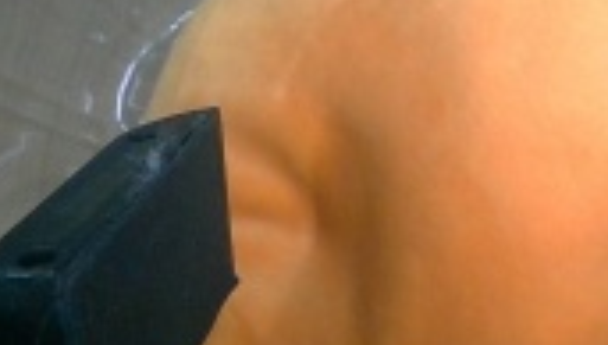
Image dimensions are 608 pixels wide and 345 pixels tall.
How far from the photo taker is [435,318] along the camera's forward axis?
10.6 cm

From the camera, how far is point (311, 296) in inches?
4.53

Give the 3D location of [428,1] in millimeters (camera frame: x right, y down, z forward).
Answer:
(19, -26, 115)

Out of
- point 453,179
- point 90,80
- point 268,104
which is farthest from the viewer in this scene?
point 90,80

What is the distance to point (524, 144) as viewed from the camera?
0.103 m

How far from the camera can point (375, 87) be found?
11.5cm

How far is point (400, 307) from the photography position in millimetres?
109

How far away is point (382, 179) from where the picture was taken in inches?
4.41

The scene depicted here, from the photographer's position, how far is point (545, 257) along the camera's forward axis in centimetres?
10.0

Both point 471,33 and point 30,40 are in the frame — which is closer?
point 471,33

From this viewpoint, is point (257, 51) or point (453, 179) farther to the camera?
point (257, 51)

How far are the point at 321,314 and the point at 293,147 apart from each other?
26mm

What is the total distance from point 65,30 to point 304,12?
139 millimetres

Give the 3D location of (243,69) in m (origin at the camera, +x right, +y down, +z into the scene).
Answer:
(-0.009, -0.017, 0.130)

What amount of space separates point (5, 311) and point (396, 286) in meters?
0.054

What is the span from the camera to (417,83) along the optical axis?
112mm

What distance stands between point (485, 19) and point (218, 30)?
4.4 cm

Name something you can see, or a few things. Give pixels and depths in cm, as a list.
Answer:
- plush (499, 186): 10.3 cm
